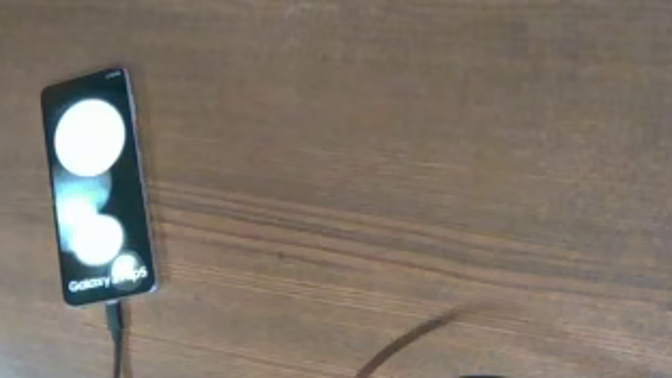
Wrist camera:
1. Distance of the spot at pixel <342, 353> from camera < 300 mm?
no
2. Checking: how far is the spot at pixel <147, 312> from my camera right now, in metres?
The camera is 0.464 m from the spot at pixel <147, 312>.
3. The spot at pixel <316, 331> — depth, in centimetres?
Depth: 44.5 cm.
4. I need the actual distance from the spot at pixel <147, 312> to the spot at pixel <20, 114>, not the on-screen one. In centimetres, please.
About 18.4 cm apart.
